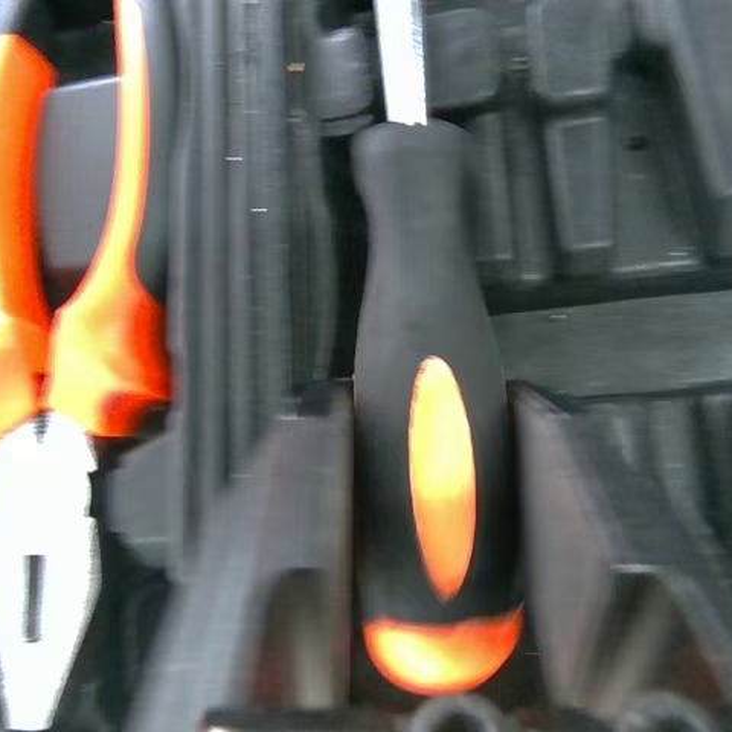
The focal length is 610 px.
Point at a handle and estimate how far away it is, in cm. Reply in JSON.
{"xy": [439, 459], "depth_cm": 7.5}
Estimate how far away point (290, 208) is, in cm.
10.1
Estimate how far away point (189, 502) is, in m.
0.096
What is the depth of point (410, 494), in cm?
7.5
